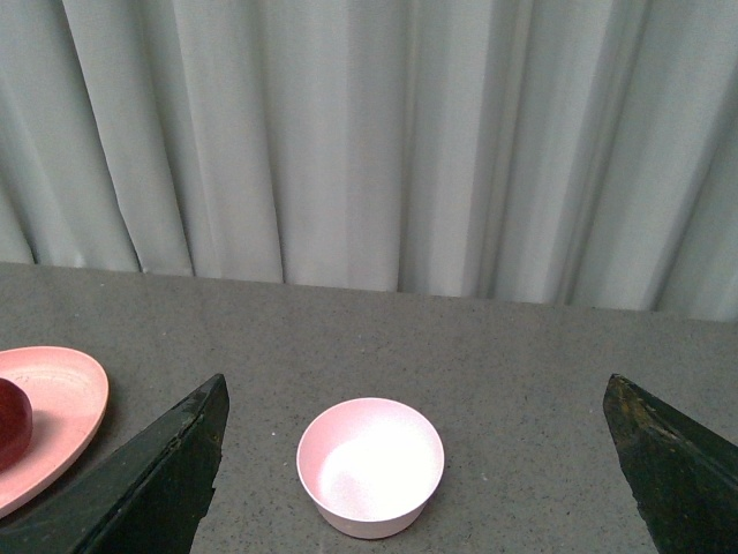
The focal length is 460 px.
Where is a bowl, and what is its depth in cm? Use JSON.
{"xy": [369, 465], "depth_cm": 41.9}
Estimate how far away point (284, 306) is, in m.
0.645
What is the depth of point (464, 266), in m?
0.658
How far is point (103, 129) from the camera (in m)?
0.572
